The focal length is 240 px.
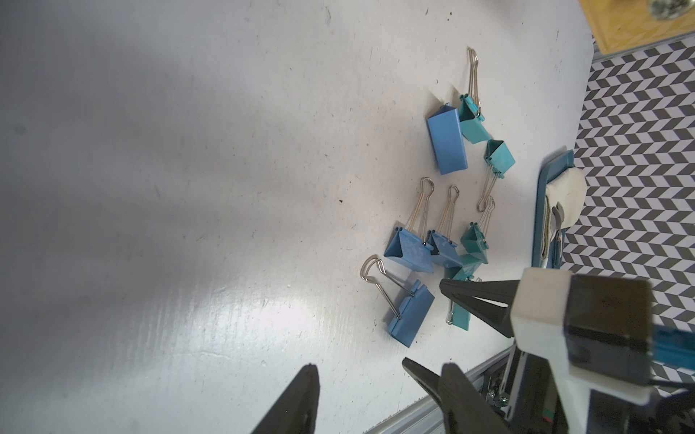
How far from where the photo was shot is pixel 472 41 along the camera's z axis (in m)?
0.249

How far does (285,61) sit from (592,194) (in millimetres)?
842

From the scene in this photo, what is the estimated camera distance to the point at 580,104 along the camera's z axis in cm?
61.9

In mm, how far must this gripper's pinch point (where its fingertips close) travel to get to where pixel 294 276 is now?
77

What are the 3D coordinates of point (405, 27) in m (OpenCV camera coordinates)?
(0.029, -0.146, 0.185)

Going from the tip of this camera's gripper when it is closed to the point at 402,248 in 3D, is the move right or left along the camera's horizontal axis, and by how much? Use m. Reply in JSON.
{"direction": "right", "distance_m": 0.029}

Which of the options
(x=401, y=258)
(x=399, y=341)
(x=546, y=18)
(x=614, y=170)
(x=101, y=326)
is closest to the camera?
(x=101, y=326)

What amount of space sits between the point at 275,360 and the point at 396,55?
0.217 meters

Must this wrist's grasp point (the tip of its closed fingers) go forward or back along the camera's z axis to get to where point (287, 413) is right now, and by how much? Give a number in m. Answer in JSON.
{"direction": "back", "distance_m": 0.027}

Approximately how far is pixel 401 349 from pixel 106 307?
0.216 metres

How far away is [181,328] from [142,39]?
0.377 ft

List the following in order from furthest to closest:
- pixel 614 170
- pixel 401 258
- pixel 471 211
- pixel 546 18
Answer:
pixel 614 170
pixel 546 18
pixel 471 211
pixel 401 258

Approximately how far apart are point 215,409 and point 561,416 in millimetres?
193

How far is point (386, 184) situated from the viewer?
7.70 inches

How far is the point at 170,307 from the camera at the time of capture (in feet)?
0.367

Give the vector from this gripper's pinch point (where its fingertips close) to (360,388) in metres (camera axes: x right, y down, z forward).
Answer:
(-0.006, 0.075, 0.113)

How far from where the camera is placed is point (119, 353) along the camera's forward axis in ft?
0.335

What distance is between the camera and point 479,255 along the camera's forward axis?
0.301 meters

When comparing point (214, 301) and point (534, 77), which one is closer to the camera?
point (214, 301)

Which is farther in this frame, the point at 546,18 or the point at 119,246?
the point at 546,18

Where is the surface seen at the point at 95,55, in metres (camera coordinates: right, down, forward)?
(-0.097, -0.059, 0.087)

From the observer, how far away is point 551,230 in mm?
511

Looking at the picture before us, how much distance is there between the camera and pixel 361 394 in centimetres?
21.0

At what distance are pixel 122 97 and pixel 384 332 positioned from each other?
8.41 inches

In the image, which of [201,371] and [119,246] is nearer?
[119,246]

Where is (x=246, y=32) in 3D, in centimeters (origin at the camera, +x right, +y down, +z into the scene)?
(-5.8, -9.0, 11.6)

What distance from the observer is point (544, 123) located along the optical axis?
0.445 m
